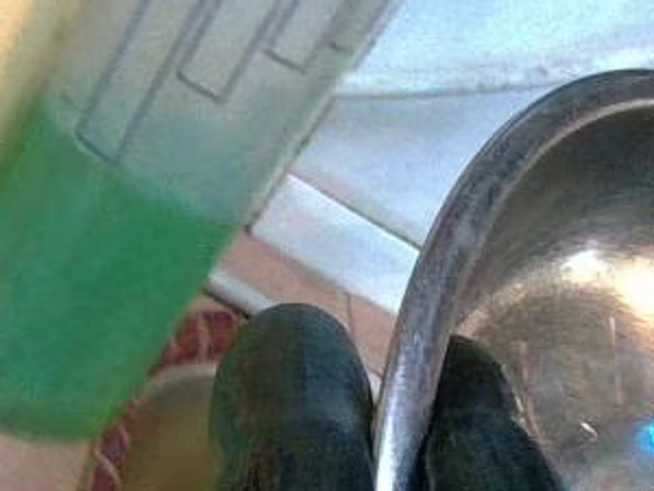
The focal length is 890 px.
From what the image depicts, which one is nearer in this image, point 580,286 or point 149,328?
point 580,286

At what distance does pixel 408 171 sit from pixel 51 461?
233 millimetres

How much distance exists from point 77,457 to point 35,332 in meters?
0.04

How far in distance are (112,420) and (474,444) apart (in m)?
0.20

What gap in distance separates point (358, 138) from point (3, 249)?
0.22m

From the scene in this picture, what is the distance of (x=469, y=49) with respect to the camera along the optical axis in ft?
1.27

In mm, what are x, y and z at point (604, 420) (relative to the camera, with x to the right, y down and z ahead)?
(51, 32, 158)

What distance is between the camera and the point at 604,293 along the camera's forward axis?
0.540 feet

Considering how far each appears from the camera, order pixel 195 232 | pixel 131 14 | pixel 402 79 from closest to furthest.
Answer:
1. pixel 131 14
2. pixel 195 232
3. pixel 402 79

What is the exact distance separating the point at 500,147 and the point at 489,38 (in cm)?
29.6

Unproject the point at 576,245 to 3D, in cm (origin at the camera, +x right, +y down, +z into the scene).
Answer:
(4.5, 0.0, 15.8)

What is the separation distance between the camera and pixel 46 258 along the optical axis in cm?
20.8

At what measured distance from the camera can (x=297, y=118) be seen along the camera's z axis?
0.673 ft

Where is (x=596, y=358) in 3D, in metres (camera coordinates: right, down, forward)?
(0.050, 0.021, 0.161)

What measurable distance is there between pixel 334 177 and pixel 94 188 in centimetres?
22.1

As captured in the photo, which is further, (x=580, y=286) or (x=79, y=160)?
(x=79, y=160)

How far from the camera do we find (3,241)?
0.690 ft

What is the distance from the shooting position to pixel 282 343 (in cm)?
8.9

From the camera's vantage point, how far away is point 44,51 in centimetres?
19.3

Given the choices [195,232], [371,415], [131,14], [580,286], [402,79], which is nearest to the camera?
[371,415]

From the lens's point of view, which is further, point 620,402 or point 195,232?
point 195,232

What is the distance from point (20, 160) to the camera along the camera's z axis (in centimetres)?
20.4

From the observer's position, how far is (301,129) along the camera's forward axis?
0.698 feet
